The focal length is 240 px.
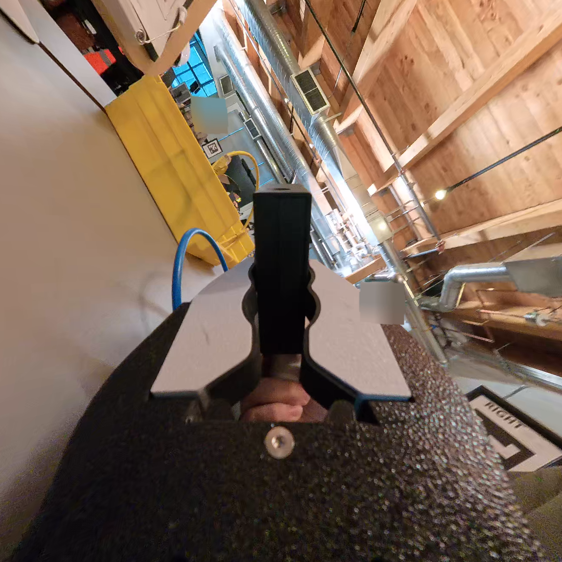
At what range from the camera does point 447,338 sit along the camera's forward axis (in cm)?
413.7

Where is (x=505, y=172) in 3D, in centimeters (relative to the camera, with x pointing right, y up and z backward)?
(233.3, 112.2, -244.6)

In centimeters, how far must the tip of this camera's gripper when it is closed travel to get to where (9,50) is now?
29.8

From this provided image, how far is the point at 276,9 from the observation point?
4198 millimetres

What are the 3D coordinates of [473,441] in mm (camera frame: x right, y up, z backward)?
(43, -36, -53)

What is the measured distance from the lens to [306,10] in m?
3.258

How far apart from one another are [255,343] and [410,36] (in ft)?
13.006

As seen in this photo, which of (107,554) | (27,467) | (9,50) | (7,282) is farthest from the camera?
(9,50)

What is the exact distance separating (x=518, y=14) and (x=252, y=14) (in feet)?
11.999

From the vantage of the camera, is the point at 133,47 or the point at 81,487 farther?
the point at 133,47

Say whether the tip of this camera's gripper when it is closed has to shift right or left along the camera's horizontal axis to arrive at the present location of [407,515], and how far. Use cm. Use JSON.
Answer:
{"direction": "right", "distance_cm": 2.2}

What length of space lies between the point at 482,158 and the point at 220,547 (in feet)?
11.945

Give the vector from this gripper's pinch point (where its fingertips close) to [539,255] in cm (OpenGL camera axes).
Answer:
(199.5, 18.3, -167.8)

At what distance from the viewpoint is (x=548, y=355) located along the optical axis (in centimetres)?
294.2

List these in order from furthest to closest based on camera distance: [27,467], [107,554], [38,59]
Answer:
[38,59], [27,467], [107,554]

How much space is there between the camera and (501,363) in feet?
10.015

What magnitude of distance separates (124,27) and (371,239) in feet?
13.297

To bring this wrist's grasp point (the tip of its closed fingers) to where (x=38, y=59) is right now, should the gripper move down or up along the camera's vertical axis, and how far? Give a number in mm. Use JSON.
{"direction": "up", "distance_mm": 218}

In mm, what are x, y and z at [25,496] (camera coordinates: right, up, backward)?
(-76, -64, -70)

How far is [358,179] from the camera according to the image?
3.793 meters

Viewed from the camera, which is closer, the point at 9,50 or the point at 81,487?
the point at 81,487

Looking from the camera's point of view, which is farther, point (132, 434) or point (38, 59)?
point (38, 59)

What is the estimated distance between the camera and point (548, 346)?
291.7 cm

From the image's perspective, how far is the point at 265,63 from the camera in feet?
16.149

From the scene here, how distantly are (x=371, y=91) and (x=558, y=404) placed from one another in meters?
4.522

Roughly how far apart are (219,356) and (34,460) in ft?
0.231

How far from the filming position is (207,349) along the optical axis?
0.074m
